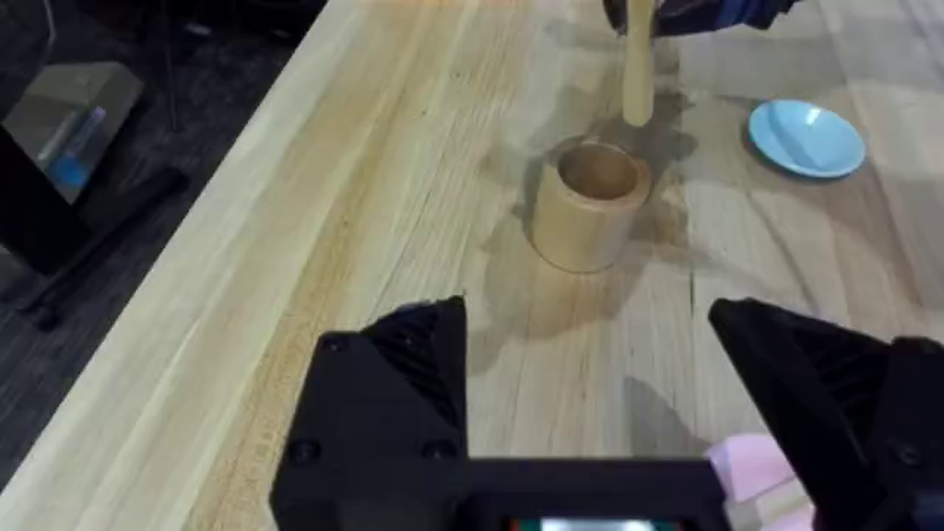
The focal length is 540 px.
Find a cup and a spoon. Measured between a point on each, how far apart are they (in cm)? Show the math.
Cup: pixel (589, 202), depth ≈ 28.0 cm
Spoon: pixel (636, 67), depth ≈ 22.9 cm
Difference in the image plane ≈ 5.2 cm
Depth difference = 28.0 - 22.9 = 5.1 cm
Total distance = sqrt(difference in the image plane^2 + depth difference^2) = sqrt(5.2^2 + 5.1^2) = 7.3 cm
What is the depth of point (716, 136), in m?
0.40
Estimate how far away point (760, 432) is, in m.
0.27
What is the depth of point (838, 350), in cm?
13.9
